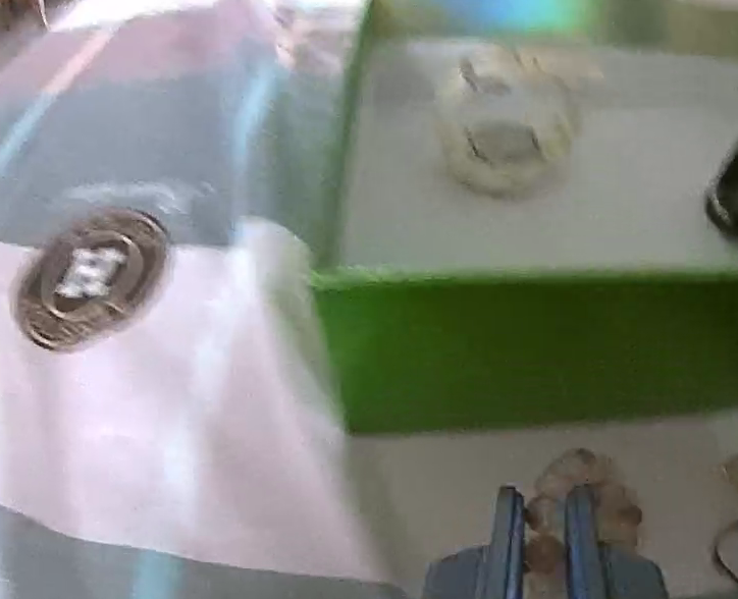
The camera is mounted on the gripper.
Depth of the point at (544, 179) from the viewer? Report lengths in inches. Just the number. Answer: 11.0
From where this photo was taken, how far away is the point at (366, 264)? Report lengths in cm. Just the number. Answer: 25.2
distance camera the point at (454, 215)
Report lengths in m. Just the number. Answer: 0.268
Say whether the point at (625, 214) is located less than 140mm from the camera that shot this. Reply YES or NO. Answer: NO
